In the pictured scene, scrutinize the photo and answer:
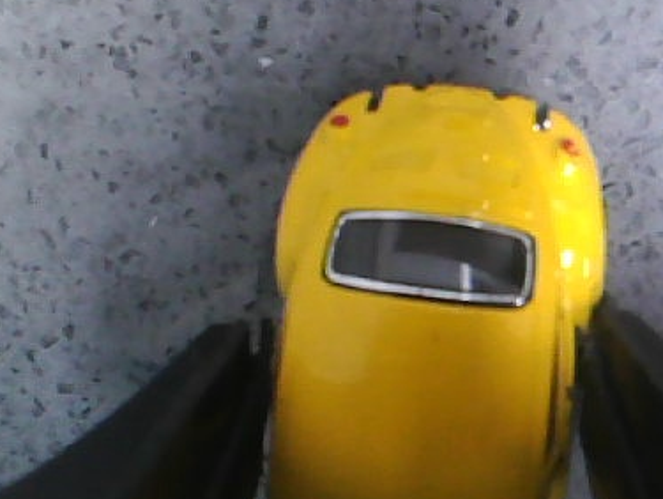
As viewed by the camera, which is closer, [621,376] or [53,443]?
[621,376]

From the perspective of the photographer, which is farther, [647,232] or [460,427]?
[647,232]

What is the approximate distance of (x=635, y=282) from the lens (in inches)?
5.19

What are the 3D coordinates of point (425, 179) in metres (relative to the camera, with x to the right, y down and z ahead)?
(0.012, -0.009, 0.112)

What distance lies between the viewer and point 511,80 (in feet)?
0.428

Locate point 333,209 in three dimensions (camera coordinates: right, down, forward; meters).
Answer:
(0.000, -0.005, 0.114)

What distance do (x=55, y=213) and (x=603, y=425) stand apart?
100 mm

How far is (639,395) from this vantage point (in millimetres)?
97

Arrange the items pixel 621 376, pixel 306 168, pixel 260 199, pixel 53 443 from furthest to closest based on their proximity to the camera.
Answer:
pixel 53 443 > pixel 260 199 > pixel 306 168 > pixel 621 376

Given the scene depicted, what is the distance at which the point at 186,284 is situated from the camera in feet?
0.501

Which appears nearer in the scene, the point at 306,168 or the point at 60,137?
the point at 306,168

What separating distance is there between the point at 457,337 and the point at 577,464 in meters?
0.049

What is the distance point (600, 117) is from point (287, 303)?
5.6 centimetres

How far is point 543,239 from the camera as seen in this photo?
0.108 m

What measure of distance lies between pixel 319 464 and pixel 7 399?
8.2 cm

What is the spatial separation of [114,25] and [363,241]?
0.215 feet

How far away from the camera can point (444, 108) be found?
0.119 meters

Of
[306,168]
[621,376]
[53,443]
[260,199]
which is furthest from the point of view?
[53,443]

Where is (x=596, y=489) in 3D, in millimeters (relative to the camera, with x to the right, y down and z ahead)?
(34, 31, 113)

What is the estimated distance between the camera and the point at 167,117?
0.147 metres

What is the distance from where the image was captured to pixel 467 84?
0.132m

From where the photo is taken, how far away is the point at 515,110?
120 millimetres
